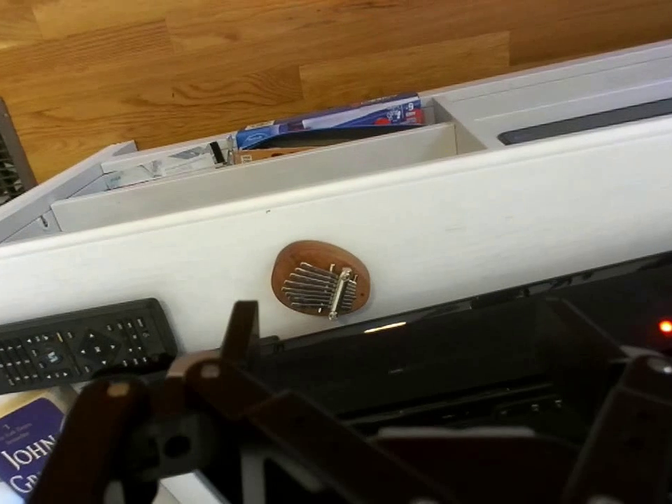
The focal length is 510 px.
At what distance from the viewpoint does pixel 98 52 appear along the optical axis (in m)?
0.909

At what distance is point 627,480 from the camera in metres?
0.076

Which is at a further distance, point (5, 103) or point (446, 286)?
point (5, 103)

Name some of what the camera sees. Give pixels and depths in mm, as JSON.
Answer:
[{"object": "remote", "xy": [69, 343], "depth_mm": 370}, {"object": "counter", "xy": [187, 260], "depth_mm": 367}, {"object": "speaker bar", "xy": [446, 365], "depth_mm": 323}]

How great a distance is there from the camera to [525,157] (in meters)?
0.331

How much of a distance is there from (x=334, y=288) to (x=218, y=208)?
98 mm

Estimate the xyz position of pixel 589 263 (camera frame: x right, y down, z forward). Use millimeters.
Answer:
(171, 8, 360)

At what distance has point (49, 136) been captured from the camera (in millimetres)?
981

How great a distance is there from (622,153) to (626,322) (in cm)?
10.3

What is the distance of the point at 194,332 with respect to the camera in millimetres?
395

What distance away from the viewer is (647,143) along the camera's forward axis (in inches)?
12.80

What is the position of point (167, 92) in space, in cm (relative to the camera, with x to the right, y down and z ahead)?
(-31.3, -29.7, 93.6)

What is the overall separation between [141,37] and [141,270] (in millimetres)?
686

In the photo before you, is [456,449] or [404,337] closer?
[456,449]

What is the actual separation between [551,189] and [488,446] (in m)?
0.278

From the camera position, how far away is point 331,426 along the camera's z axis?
0.292 feet

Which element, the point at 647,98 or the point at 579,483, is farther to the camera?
the point at 647,98

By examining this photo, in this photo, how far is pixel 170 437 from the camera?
10.9 cm
